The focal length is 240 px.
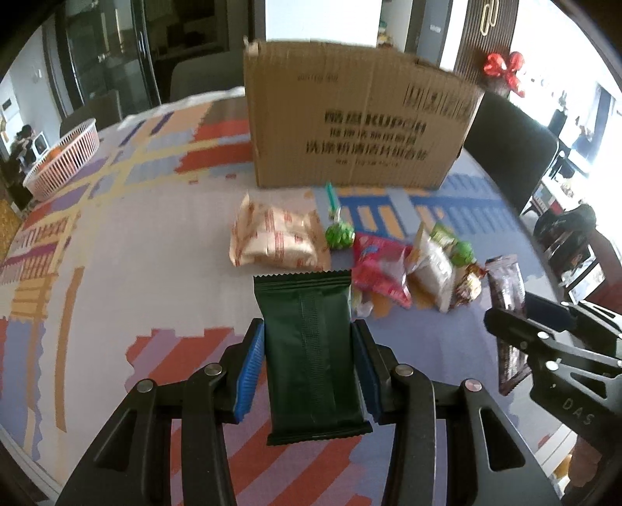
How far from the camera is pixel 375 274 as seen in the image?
0.17 meters

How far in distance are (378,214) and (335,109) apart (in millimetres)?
115

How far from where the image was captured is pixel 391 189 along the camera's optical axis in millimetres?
262

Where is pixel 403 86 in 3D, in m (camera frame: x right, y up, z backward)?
(0.082, 0.153, -0.151)

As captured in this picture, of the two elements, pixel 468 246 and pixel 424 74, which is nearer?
pixel 424 74

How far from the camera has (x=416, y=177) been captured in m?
0.25

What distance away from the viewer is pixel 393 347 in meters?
0.17

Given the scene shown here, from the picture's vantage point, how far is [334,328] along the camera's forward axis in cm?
10.7

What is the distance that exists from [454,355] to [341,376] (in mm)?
124

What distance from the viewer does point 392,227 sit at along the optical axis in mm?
230

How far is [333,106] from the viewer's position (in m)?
0.17

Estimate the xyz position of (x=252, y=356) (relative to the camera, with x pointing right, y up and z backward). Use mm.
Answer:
(-21, -35, -85)

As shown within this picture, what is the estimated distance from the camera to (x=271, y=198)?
0.24 metres

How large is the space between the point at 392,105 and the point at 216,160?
9.10 inches

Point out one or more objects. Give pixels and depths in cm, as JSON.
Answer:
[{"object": "bench", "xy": [117, 253], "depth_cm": 20.3}, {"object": "green packet", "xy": [311, 346], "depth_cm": 10.3}]

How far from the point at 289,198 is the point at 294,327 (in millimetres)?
170

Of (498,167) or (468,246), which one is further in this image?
(498,167)

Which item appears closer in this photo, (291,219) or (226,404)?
(226,404)
